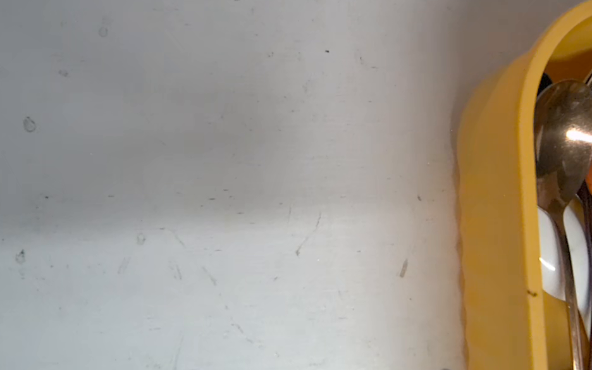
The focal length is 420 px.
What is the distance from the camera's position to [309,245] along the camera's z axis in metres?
0.192

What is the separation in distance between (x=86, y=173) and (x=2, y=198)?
0.101ft

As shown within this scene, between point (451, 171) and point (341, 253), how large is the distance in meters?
0.066

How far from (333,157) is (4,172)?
0.132m

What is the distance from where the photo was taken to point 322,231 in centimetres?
19.3

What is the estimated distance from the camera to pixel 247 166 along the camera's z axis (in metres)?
0.188

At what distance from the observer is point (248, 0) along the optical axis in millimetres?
188

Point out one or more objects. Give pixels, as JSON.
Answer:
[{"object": "box", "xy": [494, 183]}]

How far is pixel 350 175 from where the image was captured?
0.639 feet

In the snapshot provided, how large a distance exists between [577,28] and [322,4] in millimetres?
105

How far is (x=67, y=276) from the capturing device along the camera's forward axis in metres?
0.176

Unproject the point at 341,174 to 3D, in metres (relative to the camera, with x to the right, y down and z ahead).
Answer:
(0.021, -0.005, 0.194)

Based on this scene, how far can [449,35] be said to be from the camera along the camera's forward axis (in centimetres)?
20.3

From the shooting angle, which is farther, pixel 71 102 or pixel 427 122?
pixel 427 122

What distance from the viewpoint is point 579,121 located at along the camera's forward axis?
0.173 m

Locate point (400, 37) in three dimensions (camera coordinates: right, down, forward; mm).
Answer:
(51, -67, 199)
